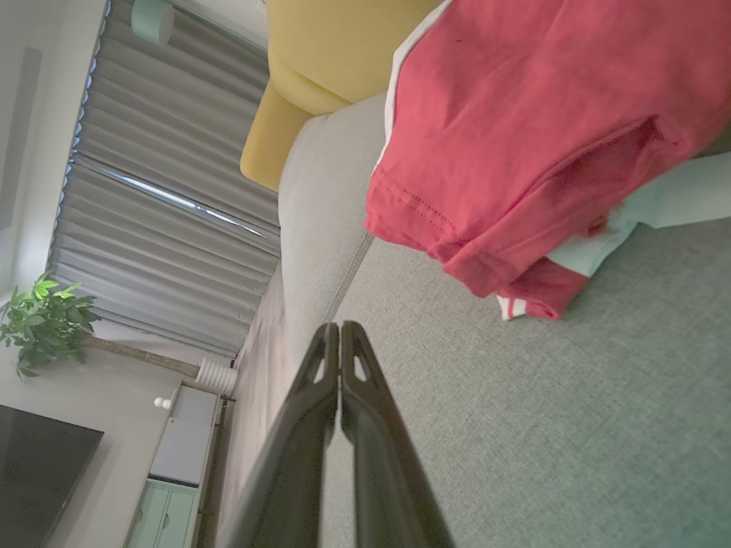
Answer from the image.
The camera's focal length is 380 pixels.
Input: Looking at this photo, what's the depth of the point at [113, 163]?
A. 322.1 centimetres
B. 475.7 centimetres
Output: A
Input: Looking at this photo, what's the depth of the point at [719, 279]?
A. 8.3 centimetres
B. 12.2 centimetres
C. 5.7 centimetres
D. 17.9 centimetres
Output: B
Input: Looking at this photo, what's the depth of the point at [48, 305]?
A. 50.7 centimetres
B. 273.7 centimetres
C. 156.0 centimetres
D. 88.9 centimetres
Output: B
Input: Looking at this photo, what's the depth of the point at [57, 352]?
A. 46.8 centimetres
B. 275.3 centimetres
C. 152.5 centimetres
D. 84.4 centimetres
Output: B
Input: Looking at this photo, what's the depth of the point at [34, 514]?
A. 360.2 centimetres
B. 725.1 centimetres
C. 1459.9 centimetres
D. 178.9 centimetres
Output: D
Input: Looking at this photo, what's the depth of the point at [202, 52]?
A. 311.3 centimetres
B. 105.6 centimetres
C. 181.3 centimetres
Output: A
